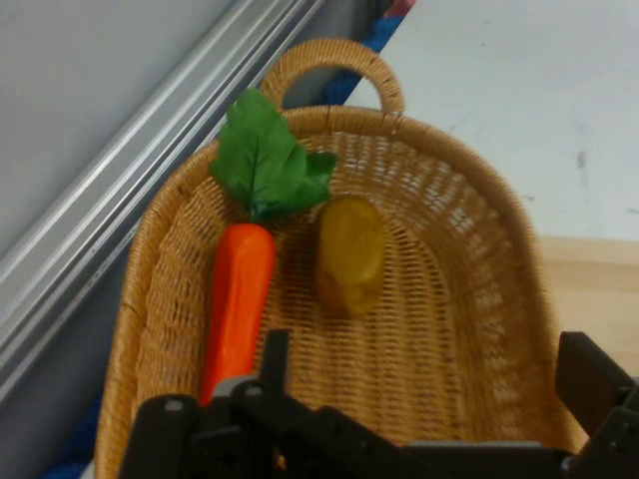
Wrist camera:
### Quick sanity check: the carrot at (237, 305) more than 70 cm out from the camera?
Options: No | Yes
No

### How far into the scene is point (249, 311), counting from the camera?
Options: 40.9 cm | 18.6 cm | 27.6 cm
40.9 cm

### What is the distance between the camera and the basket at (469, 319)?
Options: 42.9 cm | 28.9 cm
42.9 cm

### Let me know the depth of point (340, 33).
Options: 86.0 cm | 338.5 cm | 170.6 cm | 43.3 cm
86.0 cm

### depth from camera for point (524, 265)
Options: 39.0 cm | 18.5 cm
39.0 cm

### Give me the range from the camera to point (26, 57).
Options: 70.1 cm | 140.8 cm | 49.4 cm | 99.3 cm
49.4 cm

